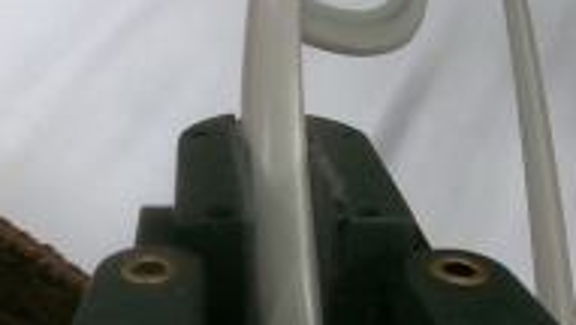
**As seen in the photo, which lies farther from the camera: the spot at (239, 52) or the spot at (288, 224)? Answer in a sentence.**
The spot at (239, 52) lies farther out.

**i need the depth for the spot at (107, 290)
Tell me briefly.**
Estimated at 7.5 cm.

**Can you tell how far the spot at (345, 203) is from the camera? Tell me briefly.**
9.1 cm or so.

